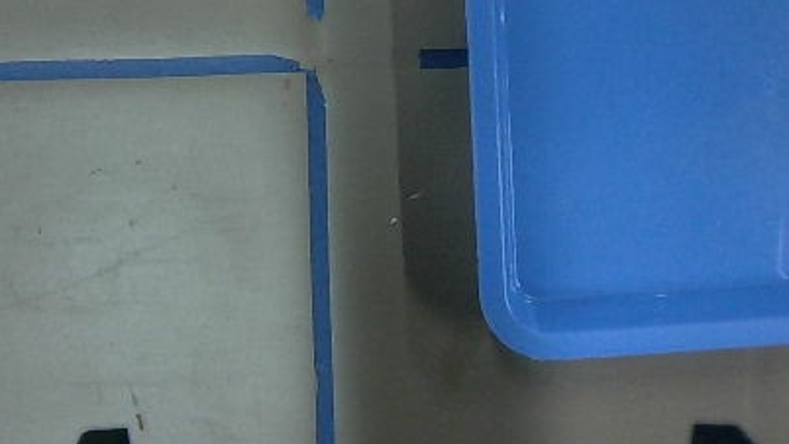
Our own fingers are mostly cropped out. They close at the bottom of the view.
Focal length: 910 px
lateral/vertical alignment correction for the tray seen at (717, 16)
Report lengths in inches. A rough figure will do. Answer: right: 7; up: 3
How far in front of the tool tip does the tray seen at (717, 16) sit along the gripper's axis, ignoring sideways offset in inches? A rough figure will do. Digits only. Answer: 13
